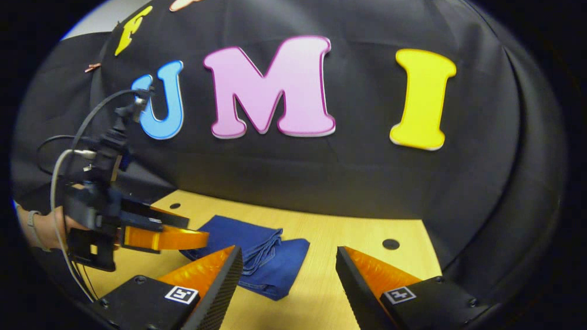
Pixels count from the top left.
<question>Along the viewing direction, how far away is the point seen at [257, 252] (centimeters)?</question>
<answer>around 41.1 centimetres</answer>
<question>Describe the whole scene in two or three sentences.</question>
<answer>A gripper with orange and black fingers reaches over a light wooden table where a dark blue folded cloth lies. Behind it hangs a black fabric backdrop decorated with large colourful letters, including a blue U, a pink M and a yellow I. On the left, a hand or arm is beside another dark device with orange fingers and cables.</answer>
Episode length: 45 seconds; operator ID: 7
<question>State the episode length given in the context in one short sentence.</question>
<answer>The episode length is 45 seconds.</answer>
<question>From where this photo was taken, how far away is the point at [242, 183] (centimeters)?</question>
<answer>around 66.1 centimetres</answer>
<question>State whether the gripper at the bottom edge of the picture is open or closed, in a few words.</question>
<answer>It is open.</answer>
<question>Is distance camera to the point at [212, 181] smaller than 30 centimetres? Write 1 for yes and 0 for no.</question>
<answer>0</answer>
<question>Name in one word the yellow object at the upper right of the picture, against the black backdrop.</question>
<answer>Letter</answer>
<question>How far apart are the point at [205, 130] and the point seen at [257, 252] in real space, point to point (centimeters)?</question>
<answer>around 46.3 centimetres</answer>
